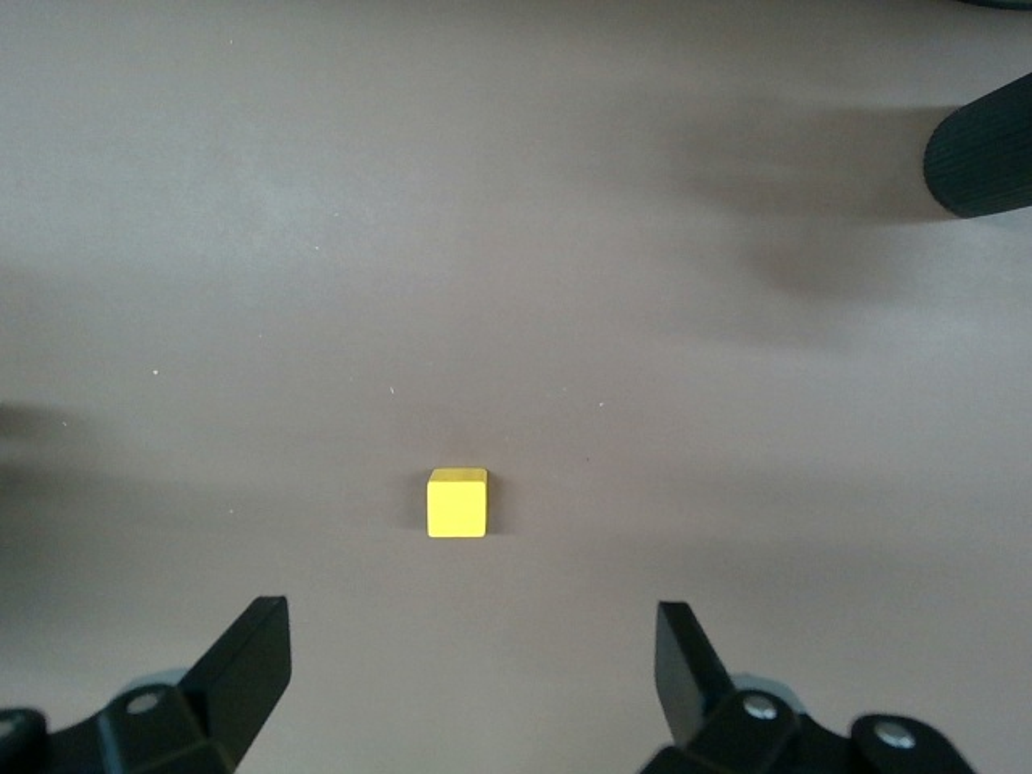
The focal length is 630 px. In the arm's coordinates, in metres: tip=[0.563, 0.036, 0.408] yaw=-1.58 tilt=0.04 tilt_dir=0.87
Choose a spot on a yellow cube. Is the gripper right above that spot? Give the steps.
Yellow cube: at (457, 491)
Where the gripper would land: (516, 413)
Error right in the image: about -0.049 m
Error up in the image: about -0.059 m
Image right, in the arm's axes = (cos(yaw), sin(yaw)) = (cos(-1.58), sin(-1.58)) = (-0.009, -1.000)
Image up, in the arm's axes = (-sin(yaw), cos(yaw)) = (1.000, -0.009)
Move = error right * image right + error up * image up = -0.049 * (-0.009, -1.000) + (-0.059) * (1.000, -0.009) = (-0.059, 0.050) m
Target = tip + move = (0.563, 0.036) + (-0.059, 0.050) = (0.504, 0.086) m
Distance to move = sqrt((-0.059)^2 + 0.050^2) = 0.077 m
Lined up (within 0.02 m)? 0.077 >= 0.02, so no
